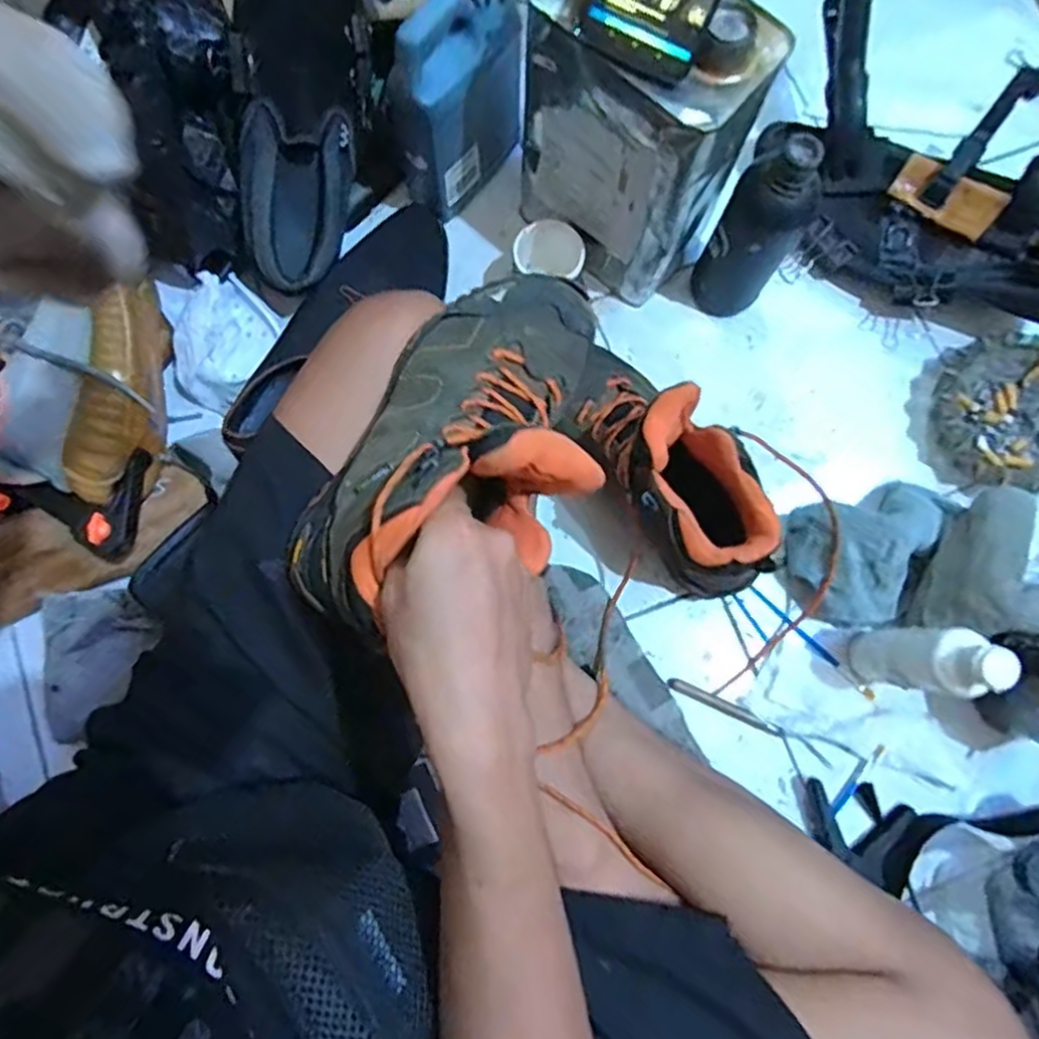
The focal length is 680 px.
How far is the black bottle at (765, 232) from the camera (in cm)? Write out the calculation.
Edge pixels: (807, 129), (713, 317)
True size ≈ 18.2 cm
Size in the image = √((807 − 713)² + (317 − 129)²) = 210 px
Distance = focal length × true size ÷ size in the image = 680 × 18.2 ÷ 210 = 58.9 cm
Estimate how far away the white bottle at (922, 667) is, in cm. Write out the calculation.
Edge pixels: (845, 645), (1020, 673)
True size ≈ 13.7 cm
Size in the image = √((1020 − 845)² + (673 − 645)²) = 177 px
Distance = focal length × true size ÷ size in the image = 680 × 13.7 ÷ 177 = 52.6 cm
